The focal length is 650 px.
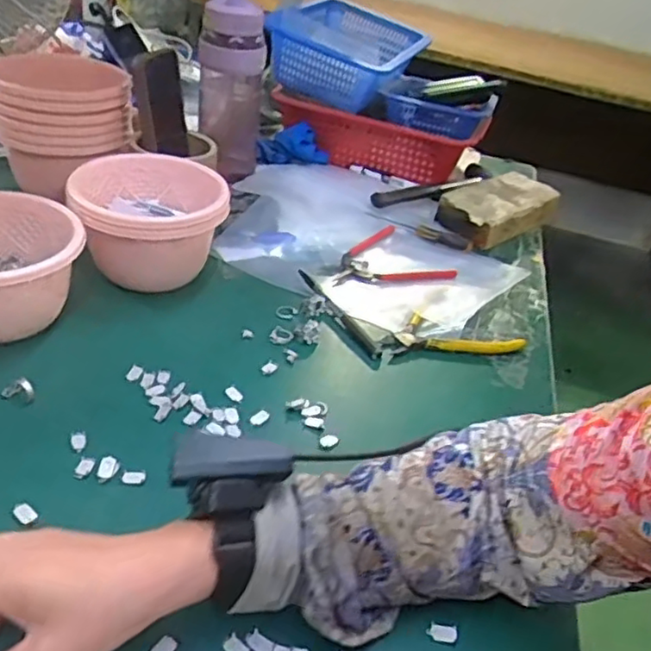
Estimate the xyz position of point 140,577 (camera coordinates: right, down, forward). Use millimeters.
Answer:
(-96, 131, 338)

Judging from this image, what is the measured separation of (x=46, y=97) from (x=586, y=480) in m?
0.64

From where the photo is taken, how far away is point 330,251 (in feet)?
2.58

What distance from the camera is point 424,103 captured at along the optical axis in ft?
3.03

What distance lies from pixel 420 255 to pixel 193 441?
1.684 feet

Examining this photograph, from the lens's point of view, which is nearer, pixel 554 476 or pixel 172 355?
pixel 554 476

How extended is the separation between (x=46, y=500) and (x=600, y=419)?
1.157 ft

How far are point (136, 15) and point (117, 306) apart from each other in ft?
6.87

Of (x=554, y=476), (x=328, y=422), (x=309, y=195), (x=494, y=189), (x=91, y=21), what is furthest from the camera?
(x=91, y=21)

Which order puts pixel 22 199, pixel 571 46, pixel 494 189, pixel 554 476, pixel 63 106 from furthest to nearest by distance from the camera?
pixel 571 46, pixel 494 189, pixel 63 106, pixel 22 199, pixel 554 476

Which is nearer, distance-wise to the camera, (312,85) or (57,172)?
(57,172)

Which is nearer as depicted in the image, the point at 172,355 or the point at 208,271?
the point at 172,355

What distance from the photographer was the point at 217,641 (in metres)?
0.38

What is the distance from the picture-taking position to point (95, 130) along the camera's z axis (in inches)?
28.59

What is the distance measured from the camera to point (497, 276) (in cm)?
79.9

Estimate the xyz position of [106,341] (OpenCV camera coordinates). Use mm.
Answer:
(-193, 14, 571)

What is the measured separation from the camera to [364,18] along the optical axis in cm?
110.5

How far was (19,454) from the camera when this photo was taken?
18.09 inches

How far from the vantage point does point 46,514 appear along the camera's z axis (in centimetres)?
42.9

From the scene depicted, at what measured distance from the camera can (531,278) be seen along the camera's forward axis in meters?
0.80

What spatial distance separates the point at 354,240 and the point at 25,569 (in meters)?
0.57

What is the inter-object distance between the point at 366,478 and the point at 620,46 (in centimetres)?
241.2

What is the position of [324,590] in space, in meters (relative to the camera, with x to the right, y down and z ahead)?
(0.000, 0.146, 0.359)
